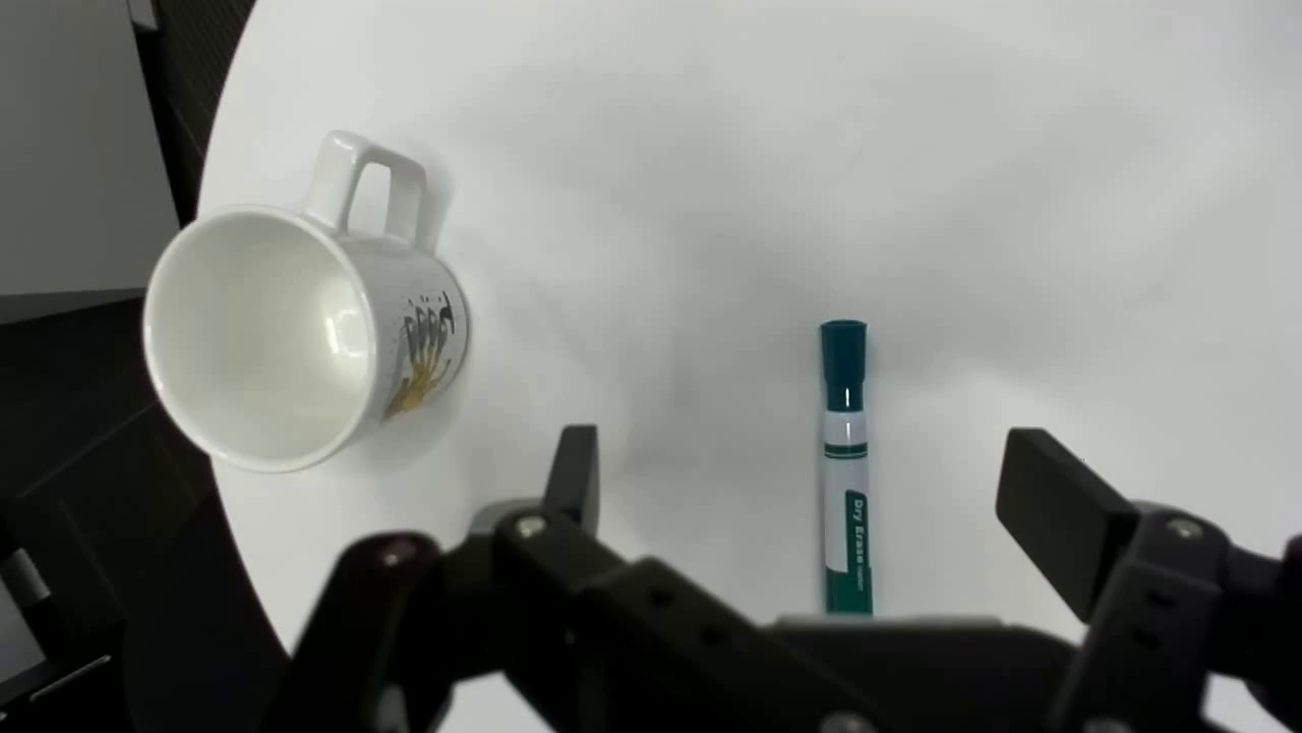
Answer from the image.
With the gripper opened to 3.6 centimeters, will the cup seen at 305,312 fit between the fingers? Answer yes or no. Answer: No.
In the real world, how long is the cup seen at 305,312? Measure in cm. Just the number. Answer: 12.7
